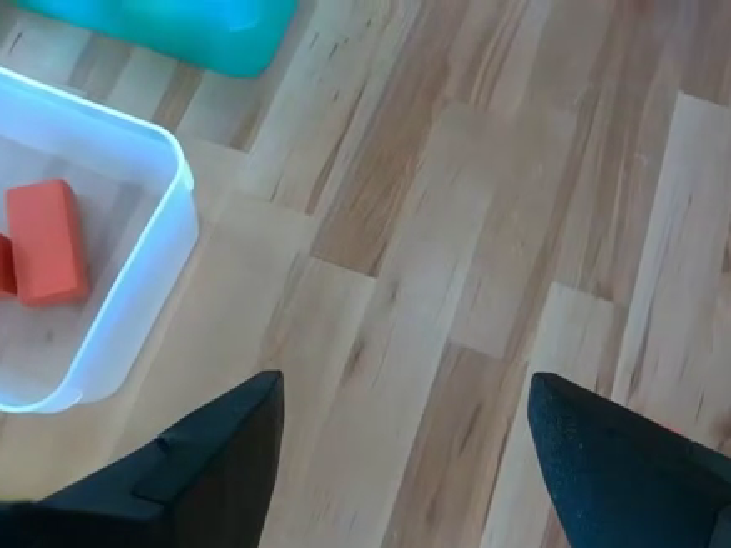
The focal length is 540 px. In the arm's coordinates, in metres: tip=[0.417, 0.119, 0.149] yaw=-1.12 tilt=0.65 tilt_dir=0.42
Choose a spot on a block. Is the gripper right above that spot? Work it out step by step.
Block: pixel (42, 208)
Spot straight below the gripper: (381, 442)
Offset right in the picture: about -0.167 m
Offset up in the picture: about 0.110 m
Picture right, in the arm's axes = (cos(yaw), sin(yaw)) = (cos(-1.12), sin(-1.12)) = (0.436, -0.900)
Picture up, in the arm's axes = (-sin(yaw), cos(yaw)) = (0.900, 0.436)
Move = offset right * picture right + offset up * picture up = -0.167 * (0.436, -0.900) + 0.110 * (0.900, 0.436) = (0.026, 0.198) m
New position = tip + move = (0.417, 0.119) + (0.026, 0.198) = (0.443, 0.317) m
Length of the move = sqrt(0.026^2 + 0.198^2) = 0.200 m
Lined up (within 0.02 m)? 0.200 >= 0.02, so no
